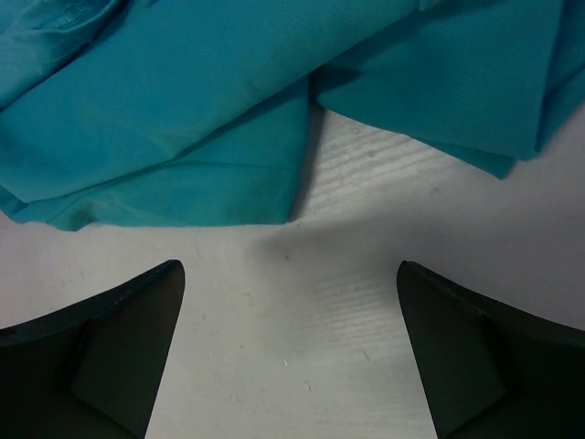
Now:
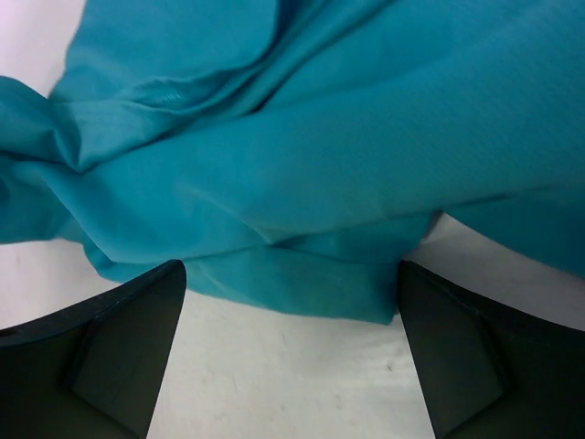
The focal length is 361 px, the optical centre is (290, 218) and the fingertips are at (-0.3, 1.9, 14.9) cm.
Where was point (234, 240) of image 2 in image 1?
[138, 159]
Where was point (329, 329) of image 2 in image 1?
[236, 235]
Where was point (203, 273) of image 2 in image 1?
[116, 203]
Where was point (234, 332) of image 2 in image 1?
[154, 256]
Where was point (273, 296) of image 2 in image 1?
[185, 213]
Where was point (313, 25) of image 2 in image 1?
out of view
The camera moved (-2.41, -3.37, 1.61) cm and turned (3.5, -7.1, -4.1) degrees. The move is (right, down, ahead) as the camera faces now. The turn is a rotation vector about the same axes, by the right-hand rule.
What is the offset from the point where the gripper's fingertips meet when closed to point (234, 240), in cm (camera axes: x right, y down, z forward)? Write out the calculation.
Match in image 1: (138, 159)
Lens distortion: small
Corrected for the turn = (138, 159) rotated by (-3.5, 7.1, 4.1) degrees = (193, 175)
Parallax in y = 175 - 240 = -65 px
Pixels from centre = 175 - 218 = -43 px
Depth = (focal length × move down - pixels from centre × move ahead) / parallax = (361 × (-3.37) - (-43) × 1.61) / (-65) = (-1216.57 - (-69.23)) / (-65) = -1147.34 / (-65) = 17.7 cm
Right of the camera = (x - centre x) × depth / focal length = (234 - 290) × 17.7 / 361 = -2.7 cm
Down from the camera = (y - centre y) × depth / focal length = (240 - 218) × 17.7 / 361 = 1.1 cm
From the fingertips = (right, down, depth) - fingertips = (-2.7, 1.1, 17.7) - (-0.3, 1.9, 14.9) = (-2.4, -0.8, 2.8) cm
If I closed now, would that point be between the fingertips? no
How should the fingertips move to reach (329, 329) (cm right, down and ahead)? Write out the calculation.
Match in image 1: (236, 235)
Lens distortion: small
Corrected for the turn = (236, 235) rotated by (-3.5, 7.1, 4.1) degrees = (279, 255)
Parallax in y = 255 - 329 = -74 px
Pixels from centre = 255 - 218 = 37 px
Depth = (focal length × move down - pixels from centre × move ahead) / parallax = (361 × (-3.37) - 37 × 1.61) / (-74) = (-1216.57 - 59.57) / (-74) = -1276.14 / (-74) = 17.2 cm
Right of the camera = (x - centre x) × depth / focal length = (329 - 290) × 17.2 / 361 = 1.9 cm
Down from the camera = (y - centre y) × depth / focal length = (329 - 218) × 17.2 / 361 = 5.3 cm
From the fingertips = (right, down, depth) - fingertips = (1.9, 5.3, 17.2) - (-0.3, 1.9, 14.9) = (2.2, 3.4, 2.3) cm
If I closed now, would that point be between the fingertips? no
